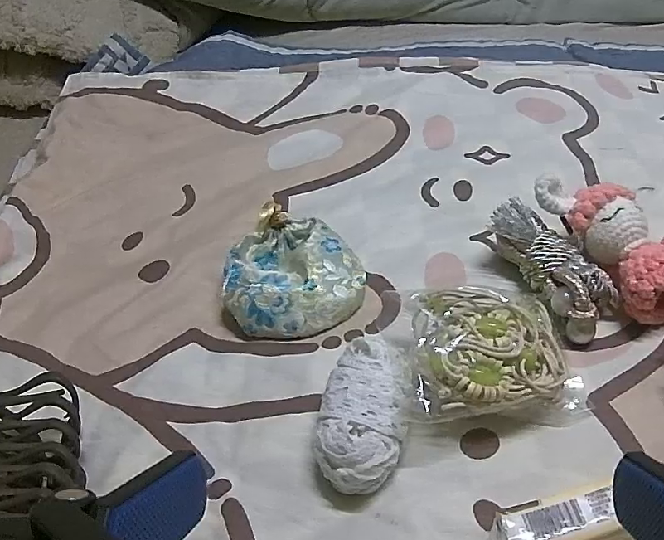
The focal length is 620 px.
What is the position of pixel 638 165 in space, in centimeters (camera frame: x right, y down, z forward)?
(26.2, -9.5, 48.5)

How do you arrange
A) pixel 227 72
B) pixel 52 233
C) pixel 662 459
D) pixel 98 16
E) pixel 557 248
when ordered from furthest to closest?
pixel 98 16 > pixel 227 72 > pixel 52 233 > pixel 557 248 > pixel 662 459

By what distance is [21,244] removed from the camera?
45.7 centimetres

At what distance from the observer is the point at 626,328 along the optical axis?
0.359 meters

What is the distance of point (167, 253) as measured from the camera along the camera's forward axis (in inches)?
17.98

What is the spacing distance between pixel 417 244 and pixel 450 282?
0.045 m

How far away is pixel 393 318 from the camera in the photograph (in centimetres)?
38.4

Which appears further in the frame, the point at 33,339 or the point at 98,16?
the point at 98,16

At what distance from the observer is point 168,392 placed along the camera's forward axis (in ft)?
1.185

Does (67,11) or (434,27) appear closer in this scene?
(67,11)

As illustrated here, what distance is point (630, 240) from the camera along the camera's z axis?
14.31 inches

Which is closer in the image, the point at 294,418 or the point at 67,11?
the point at 294,418

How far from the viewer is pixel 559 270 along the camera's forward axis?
1.185ft

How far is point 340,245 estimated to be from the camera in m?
0.415

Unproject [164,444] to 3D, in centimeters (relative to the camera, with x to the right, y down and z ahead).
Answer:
(-9.7, 9.7, 33.5)

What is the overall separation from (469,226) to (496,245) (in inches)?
1.33

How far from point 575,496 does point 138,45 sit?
2.187 feet

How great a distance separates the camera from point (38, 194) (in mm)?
494

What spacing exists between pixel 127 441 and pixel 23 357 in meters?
0.112

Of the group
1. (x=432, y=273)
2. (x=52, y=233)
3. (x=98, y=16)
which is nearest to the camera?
(x=432, y=273)

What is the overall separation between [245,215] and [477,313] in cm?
21.8

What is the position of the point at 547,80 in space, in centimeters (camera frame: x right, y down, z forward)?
(21.2, -19.5, 57.9)

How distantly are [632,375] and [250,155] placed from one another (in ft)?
1.179
